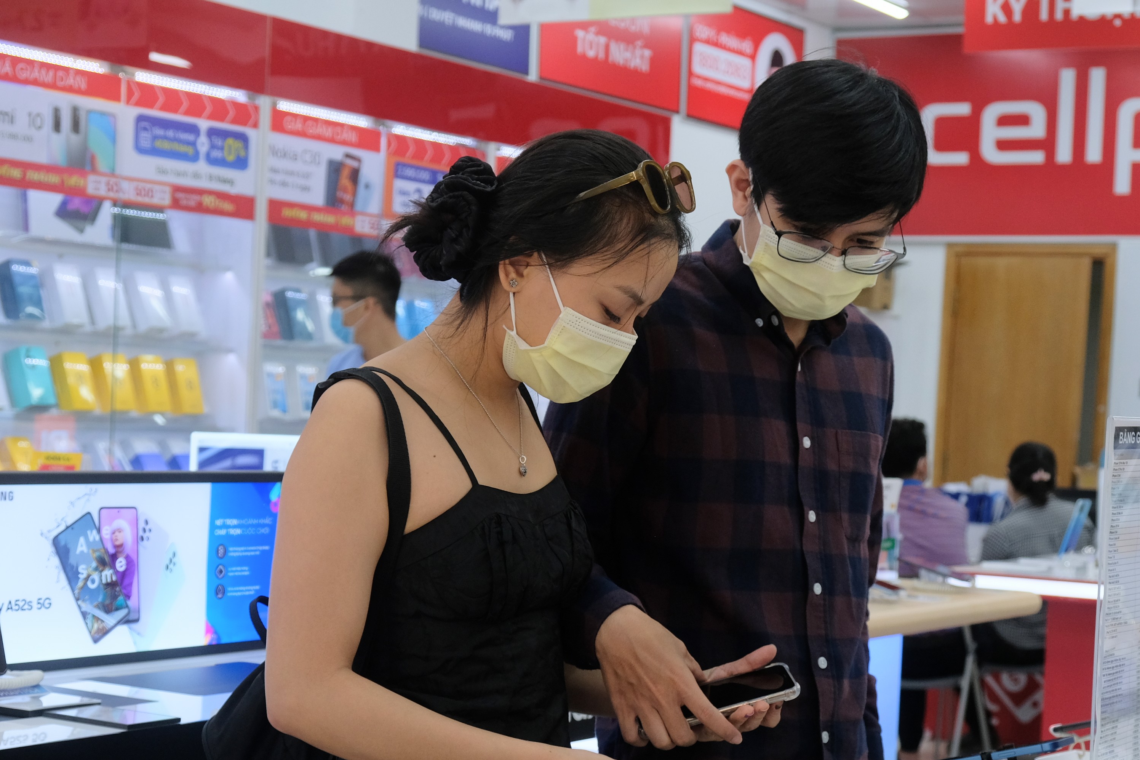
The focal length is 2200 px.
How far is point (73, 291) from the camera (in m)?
6.132
